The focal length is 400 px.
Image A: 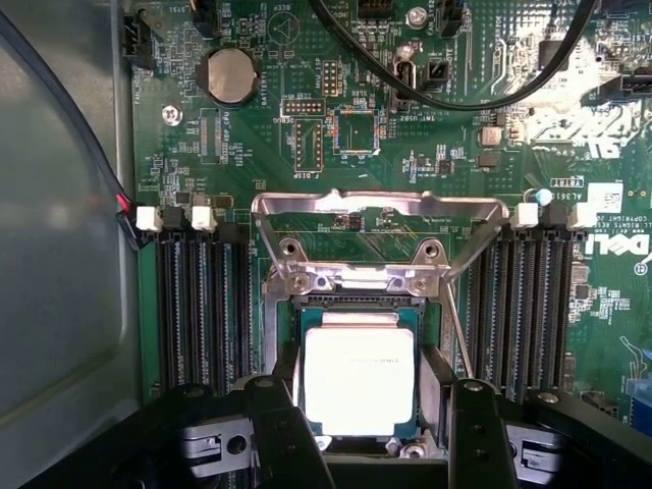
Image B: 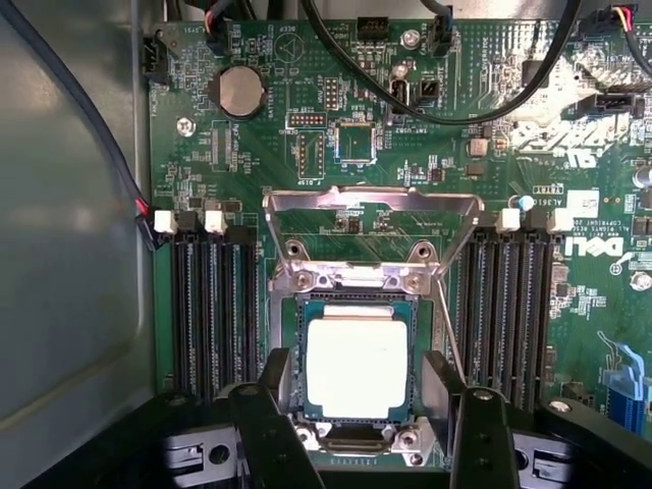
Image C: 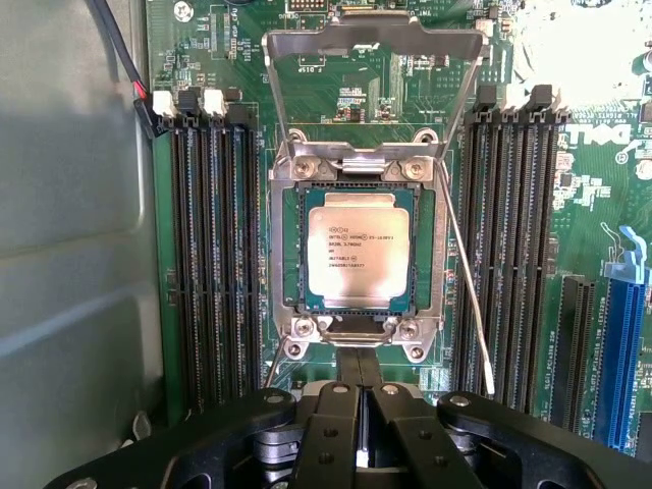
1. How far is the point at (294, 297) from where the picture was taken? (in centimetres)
18.2
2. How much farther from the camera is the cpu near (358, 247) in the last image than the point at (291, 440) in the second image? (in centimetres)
8.9
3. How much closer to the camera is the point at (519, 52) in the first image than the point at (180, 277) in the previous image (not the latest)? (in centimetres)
2.4
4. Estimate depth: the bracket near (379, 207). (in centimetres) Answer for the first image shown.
15.7
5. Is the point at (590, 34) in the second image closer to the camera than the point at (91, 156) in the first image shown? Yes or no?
no
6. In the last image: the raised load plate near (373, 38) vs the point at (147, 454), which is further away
raised load plate near (373, 38)
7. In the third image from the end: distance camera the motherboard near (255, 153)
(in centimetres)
15.9
